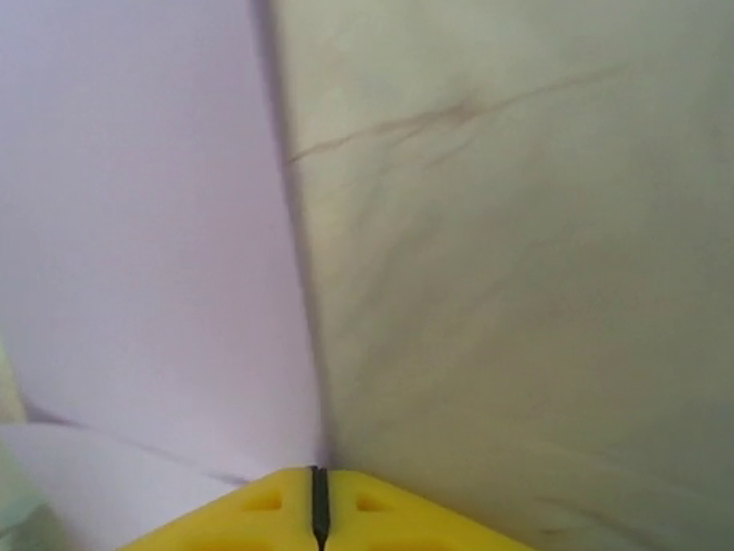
**Question:** For this image, determine the depth of the paper seen at (114, 202). Measure in cm. Leave out the unit.
**Answer:** 10.5

**Question:** What distance separates the point at (90, 322) from the camera (cm)? Leave out the unit.
**Answer:** 12.3

**Question:** what depth is the point at (164, 276) at
Measure in cm. Leave out the unit.
**Answer:** 10.4

**Question:** Estimate the camera's range to the point at (282, 494). Measure in cm. Leave out the unit.
**Answer:** 8.2

**Question:** Does the gap between the lens and the point at (15, 146) exceed 5.2 cm?
**Answer:** yes

**Question:** Tell me the distance from the viewpoint to the point at (23, 56). Measure in cm. Leave out the unit.
**Answer:** 10.8

